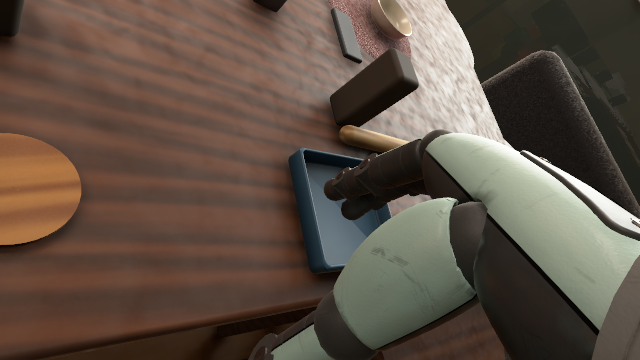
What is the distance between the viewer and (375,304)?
8.0cm

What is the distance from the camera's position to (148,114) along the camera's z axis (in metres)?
0.382

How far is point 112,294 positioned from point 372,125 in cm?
50.3

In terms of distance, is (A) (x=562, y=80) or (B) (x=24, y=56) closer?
(B) (x=24, y=56)

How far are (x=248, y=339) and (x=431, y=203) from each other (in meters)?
1.238

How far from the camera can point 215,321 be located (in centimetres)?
34.6

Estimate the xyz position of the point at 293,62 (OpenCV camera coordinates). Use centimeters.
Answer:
(-4.3, -19.0, 59.0)

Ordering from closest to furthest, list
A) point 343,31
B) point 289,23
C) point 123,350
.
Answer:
point 289,23
point 343,31
point 123,350

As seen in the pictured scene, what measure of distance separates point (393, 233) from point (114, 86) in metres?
0.380

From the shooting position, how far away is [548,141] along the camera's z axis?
202.4 cm

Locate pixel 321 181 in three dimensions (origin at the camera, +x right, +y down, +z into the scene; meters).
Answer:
(0.002, 0.002, 0.512)

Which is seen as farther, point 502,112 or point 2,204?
point 502,112

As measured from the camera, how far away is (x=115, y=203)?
0.326 meters

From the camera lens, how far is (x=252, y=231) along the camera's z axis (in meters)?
0.410

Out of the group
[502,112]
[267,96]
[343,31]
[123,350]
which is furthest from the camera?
[502,112]

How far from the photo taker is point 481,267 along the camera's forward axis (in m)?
0.067

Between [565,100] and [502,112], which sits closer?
[565,100]

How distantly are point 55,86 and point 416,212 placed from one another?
14.71 inches

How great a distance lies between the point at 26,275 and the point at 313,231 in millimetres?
270

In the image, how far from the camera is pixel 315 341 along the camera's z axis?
3.64 inches

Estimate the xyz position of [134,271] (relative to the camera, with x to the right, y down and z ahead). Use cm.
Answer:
(-16.0, 7.9, 31.4)

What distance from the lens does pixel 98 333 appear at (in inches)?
11.05

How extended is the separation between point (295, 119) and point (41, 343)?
0.382 meters
